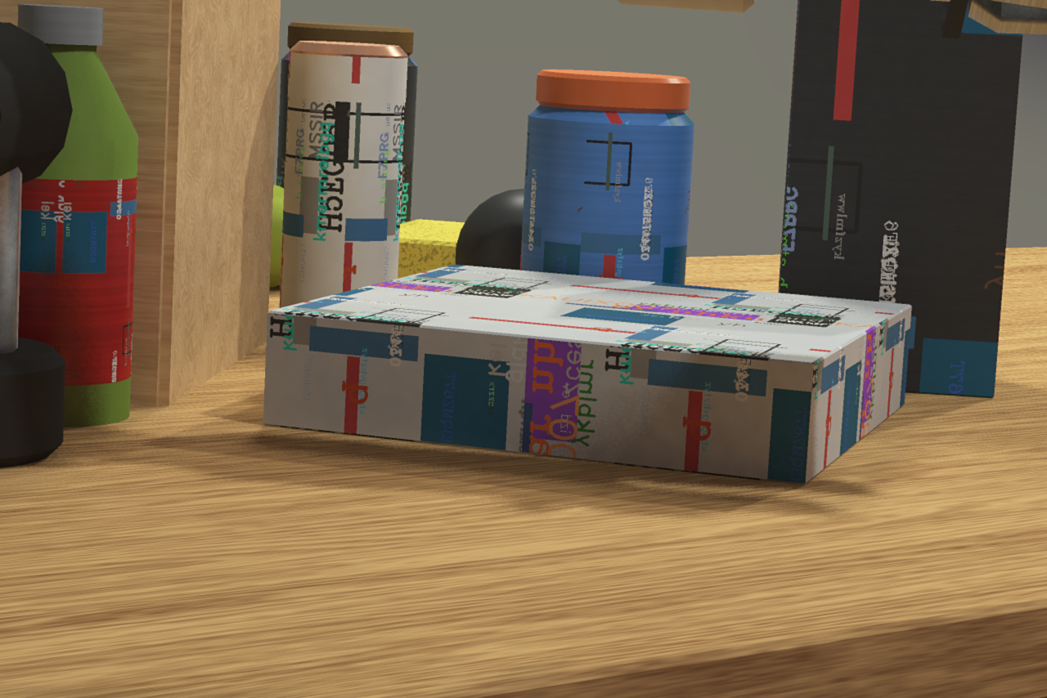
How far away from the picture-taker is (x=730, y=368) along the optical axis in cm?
86.6

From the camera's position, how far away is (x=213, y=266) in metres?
1.016

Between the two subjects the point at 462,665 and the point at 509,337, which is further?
the point at 509,337

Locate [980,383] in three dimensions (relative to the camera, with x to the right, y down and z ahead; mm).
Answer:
(195, 15, 1082)

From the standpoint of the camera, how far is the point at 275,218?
130.1 cm

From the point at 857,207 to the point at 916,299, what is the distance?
0.047 meters

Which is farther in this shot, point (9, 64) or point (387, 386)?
point (387, 386)

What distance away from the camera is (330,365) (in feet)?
2.993

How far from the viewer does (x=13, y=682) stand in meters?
0.576

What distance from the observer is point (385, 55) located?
112.1 centimetres

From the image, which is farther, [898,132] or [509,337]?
[898,132]

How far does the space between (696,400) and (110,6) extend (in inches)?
10.35

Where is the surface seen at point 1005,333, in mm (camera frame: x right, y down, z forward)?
(249, -8, 1310)

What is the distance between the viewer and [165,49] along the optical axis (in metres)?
0.933

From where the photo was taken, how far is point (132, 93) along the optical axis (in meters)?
0.937

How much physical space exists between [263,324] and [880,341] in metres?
0.295

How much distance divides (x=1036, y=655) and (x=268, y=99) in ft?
1.672
